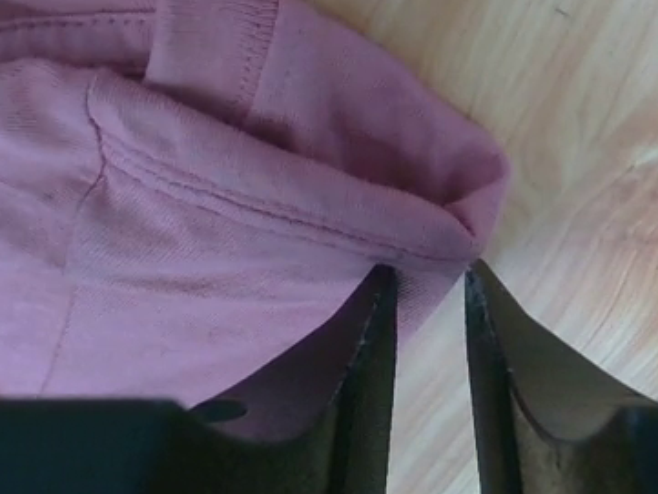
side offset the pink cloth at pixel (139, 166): Left by 0.05 metres.
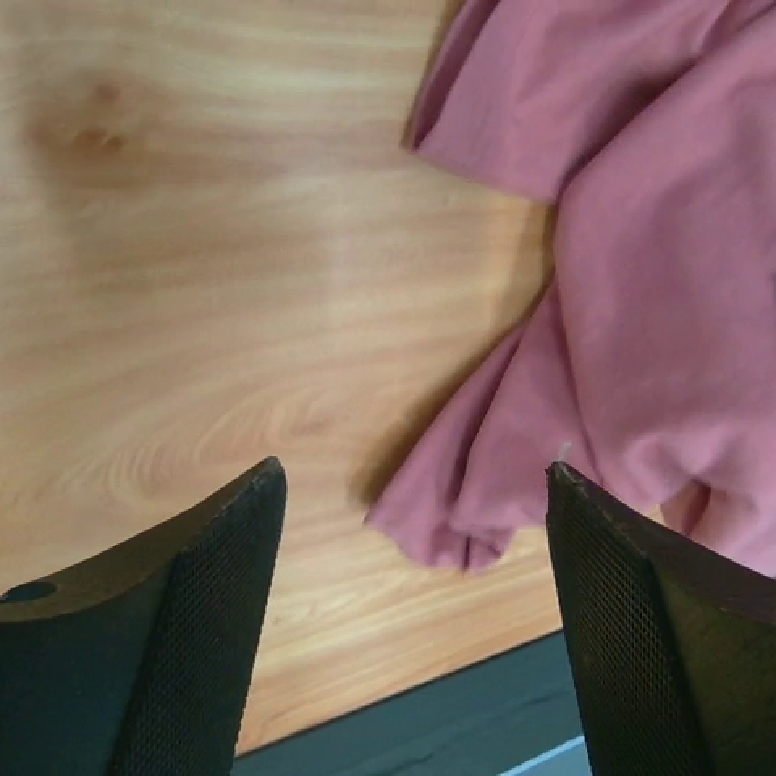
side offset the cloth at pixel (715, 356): Right by 0.09 metres.
